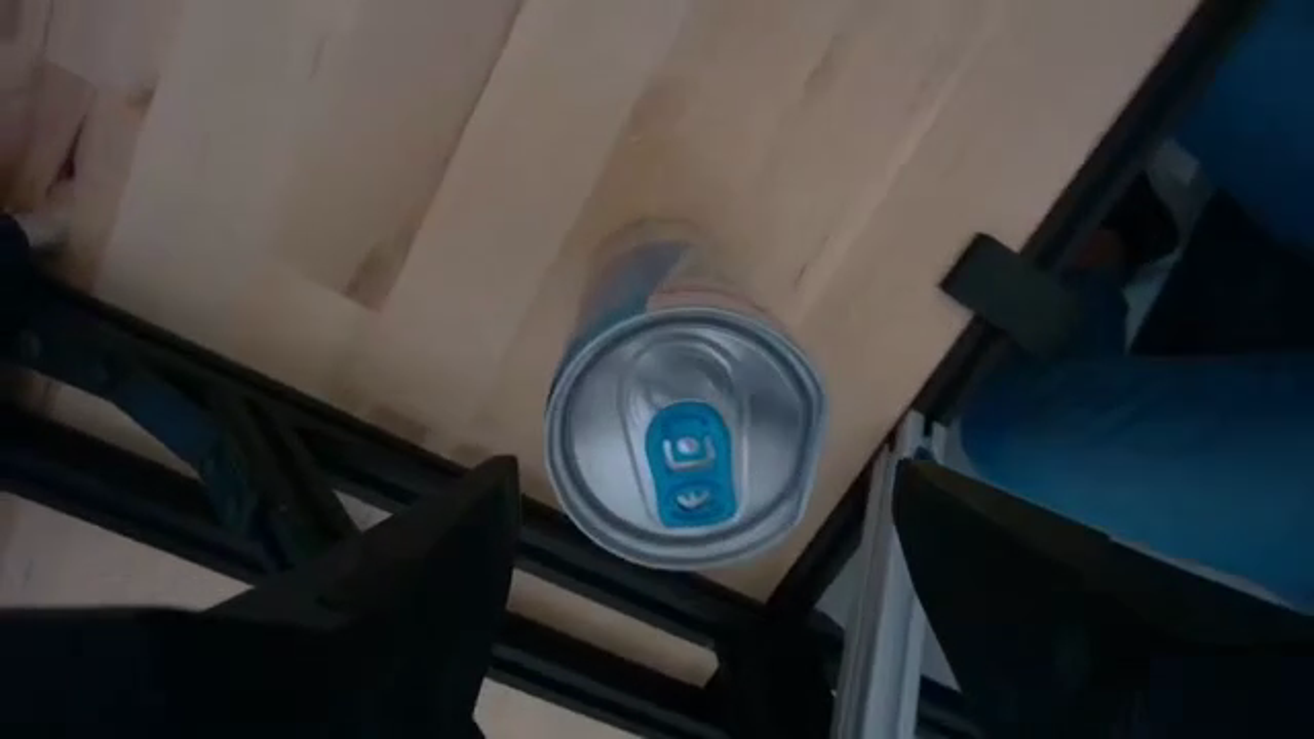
Q1. Before I do anything, I need to know how wide the canned beverage at pixel (686, 401) is.
A1. 5.2 centimetres.

Q2. From this vantage point, how far off is the canned beverage at pixel (686, 401)?
A2. 12.2 centimetres.

